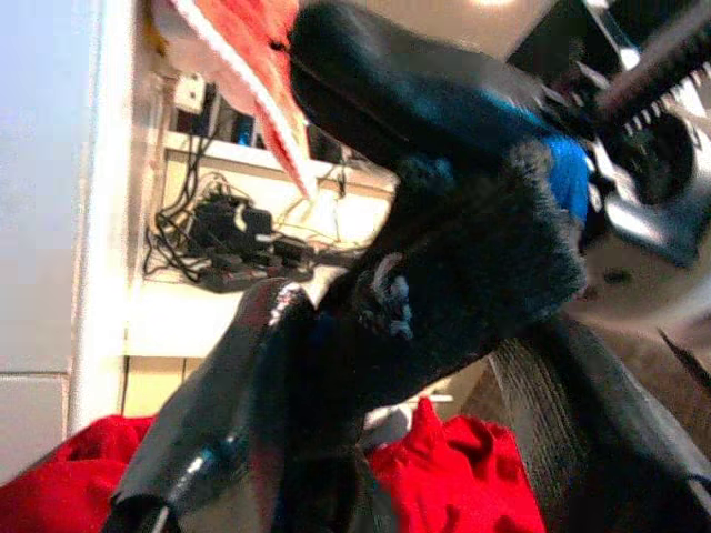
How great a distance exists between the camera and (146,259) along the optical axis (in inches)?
26.12

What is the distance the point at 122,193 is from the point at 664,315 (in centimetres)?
31.4

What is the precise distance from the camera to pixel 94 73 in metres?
0.237

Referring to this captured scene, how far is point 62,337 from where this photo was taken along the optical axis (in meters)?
0.261

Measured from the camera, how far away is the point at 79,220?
0.250 metres

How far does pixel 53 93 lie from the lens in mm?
232

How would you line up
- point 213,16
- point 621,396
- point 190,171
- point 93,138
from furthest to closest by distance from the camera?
point 190,171 → point 213,16 → point 93,138 → point 621,396

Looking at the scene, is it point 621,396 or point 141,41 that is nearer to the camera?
point 621,396

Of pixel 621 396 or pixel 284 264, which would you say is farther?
pixel 284 264

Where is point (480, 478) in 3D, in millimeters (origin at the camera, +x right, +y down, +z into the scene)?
(98, 168, 360)

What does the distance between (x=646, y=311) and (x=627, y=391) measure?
0.234 feet

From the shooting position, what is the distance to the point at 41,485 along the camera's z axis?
0.729 feet

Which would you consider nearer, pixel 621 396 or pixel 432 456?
pixel 621 396

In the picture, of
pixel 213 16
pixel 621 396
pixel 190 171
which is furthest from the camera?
pixel 190 171

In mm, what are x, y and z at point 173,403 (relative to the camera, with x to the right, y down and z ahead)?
(-26, 19, 63)

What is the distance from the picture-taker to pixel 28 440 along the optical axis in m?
0.268

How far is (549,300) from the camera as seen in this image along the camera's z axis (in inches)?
2.61

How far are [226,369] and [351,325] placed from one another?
21 millimetres

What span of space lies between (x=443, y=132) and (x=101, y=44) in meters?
0.230

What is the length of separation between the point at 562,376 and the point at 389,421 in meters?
0.363

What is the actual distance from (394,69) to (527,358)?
5.9 centimetres

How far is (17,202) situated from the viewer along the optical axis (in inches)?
9.33

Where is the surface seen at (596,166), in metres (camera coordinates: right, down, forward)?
(0.052, -0.023, 0.098)
